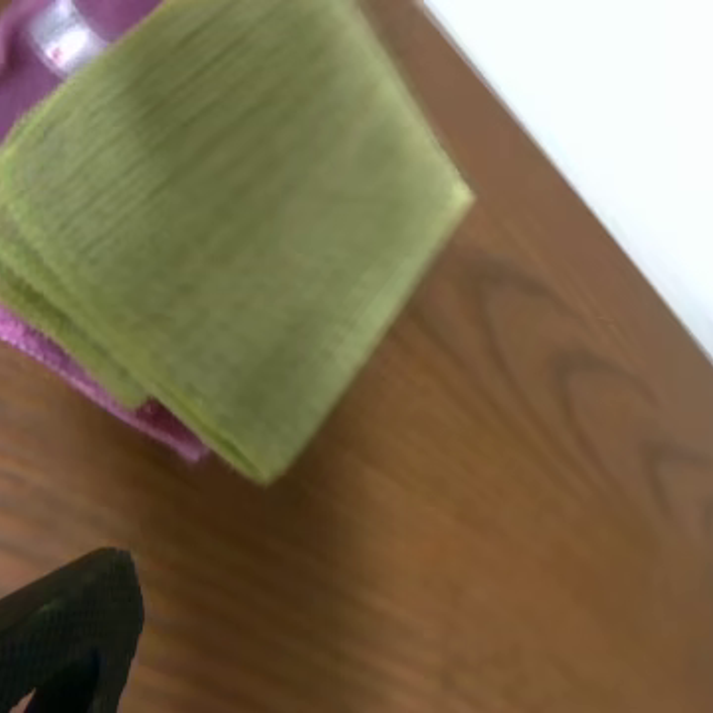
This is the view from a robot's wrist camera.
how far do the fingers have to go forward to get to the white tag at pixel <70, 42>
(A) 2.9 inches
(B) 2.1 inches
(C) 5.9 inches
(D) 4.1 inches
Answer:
(C) 5.9 inches
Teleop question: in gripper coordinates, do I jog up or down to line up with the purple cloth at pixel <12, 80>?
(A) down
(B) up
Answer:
(B) up
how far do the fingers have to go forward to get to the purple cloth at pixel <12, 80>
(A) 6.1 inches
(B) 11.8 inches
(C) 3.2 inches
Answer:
(A) 6.1 inches
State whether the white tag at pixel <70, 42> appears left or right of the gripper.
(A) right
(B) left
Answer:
(B) left
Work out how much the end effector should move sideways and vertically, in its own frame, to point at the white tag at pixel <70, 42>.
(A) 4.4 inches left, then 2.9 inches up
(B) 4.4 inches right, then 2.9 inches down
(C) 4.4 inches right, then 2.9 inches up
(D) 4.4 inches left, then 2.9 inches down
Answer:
(A) 4.4 inches left, then 2.9 inches up
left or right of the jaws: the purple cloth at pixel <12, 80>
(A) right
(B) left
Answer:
(B) left
